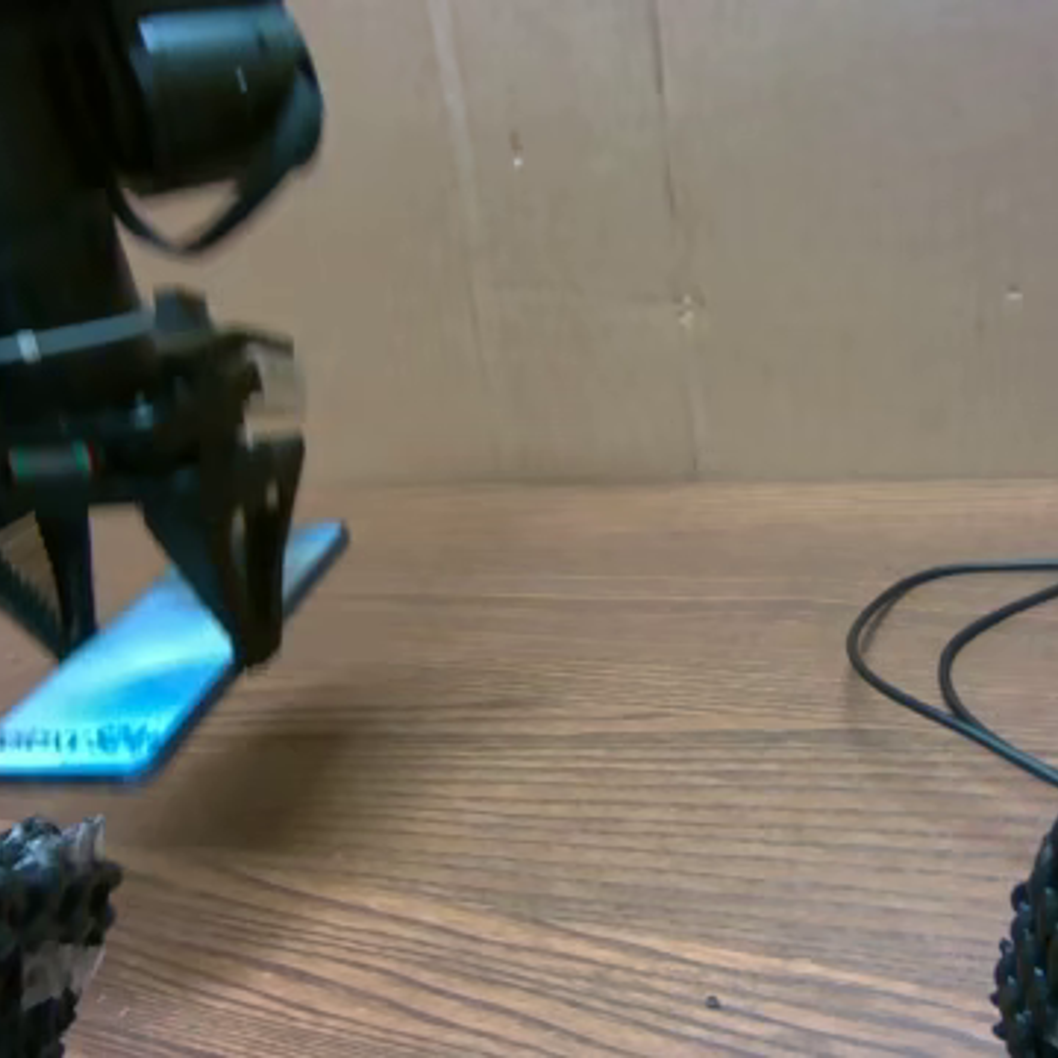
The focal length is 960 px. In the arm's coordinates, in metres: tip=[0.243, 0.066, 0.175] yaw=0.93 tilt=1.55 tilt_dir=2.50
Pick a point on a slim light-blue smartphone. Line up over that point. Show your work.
Slim light-blue smartphone: at (95, 730)
Where the gripper would land: below the picture
Error right in the picture ≈ -0.167 m
Error up in the picture ≈ 0.172 m
Picture right, in the arm's axes = (cos(yaw), sin(yaw)) = (cos(0.93), sin(0.93)) = (0.598, 0.802)
Picture up, in the arm's axes = (-sin(yaw), cos(yaw)) = (-0.802, 0.598)
Move = error right · picture right + error up · picture up = -0.167 · (0.598, 0.802) + 0.172 · (-0.802, 0.598) = (-0.238, -0.031) m
Goal = tip + move = (0.243, 0.066) + (-0.238, -0.031) = (0.005, 0.035) m
Length of the move = √((-0.238)² + (-0.031)²) = 0.240 m
Already lined up (within 0.02 m)? 0.240 ≥ 0.02, so no
